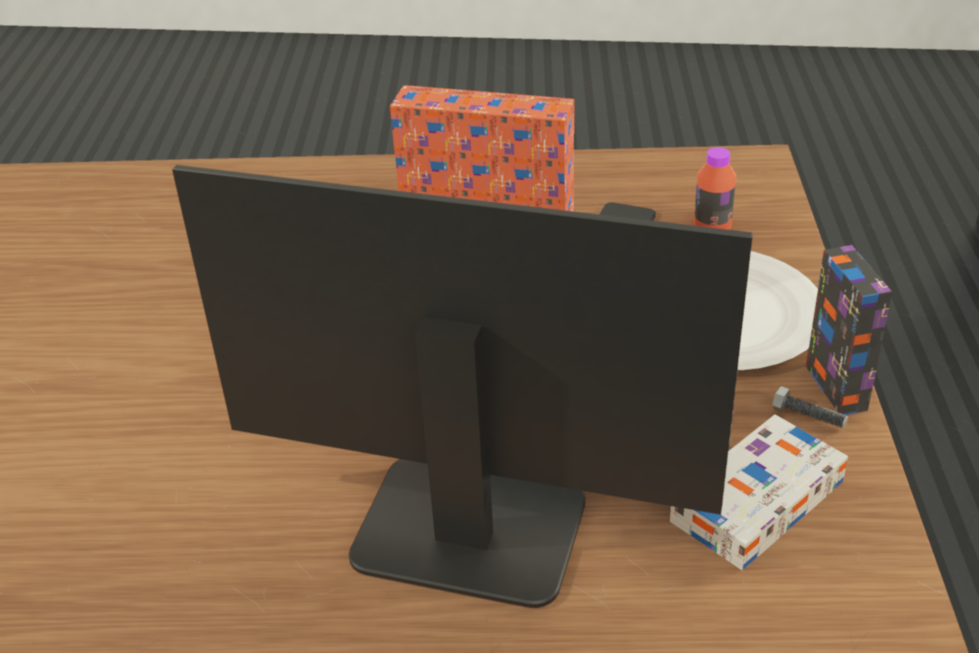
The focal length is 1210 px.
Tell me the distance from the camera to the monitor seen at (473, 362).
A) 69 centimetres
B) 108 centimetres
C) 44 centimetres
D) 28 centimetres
B) 108 centimetres

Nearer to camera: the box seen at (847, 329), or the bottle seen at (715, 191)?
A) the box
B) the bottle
A) the box

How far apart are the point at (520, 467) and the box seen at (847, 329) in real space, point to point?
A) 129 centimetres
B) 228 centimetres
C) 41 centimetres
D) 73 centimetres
C) 41 centimetres

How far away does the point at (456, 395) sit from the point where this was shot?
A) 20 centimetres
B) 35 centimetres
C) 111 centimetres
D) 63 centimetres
C) 111 centimetres

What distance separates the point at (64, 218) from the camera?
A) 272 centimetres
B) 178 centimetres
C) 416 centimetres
B) 178 centimetres

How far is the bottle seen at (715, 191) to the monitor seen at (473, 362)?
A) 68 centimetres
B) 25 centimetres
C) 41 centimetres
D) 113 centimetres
A) 68 centimetres

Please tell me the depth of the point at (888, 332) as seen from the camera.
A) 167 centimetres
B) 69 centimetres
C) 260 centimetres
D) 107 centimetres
C) 260 centimetres

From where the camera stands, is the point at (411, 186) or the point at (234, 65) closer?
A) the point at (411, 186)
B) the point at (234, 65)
A) the point at (411, 186)

